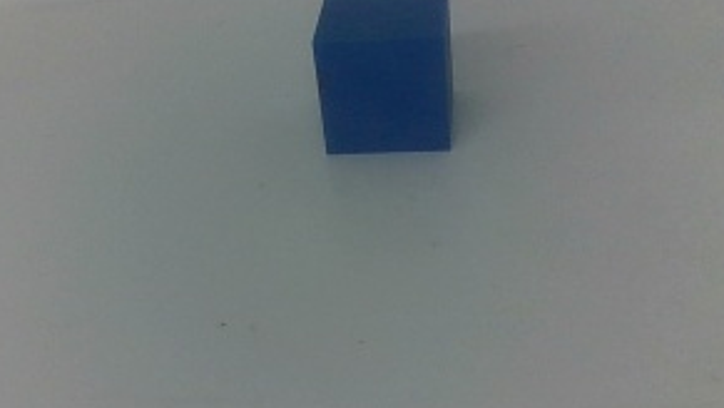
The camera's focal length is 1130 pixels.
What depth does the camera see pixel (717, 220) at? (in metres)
0.385
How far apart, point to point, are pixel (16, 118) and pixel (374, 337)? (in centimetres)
23.3
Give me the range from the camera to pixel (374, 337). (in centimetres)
35.1
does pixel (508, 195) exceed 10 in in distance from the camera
yes
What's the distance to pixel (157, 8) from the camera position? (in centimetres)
59.5
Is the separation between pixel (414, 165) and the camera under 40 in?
yes
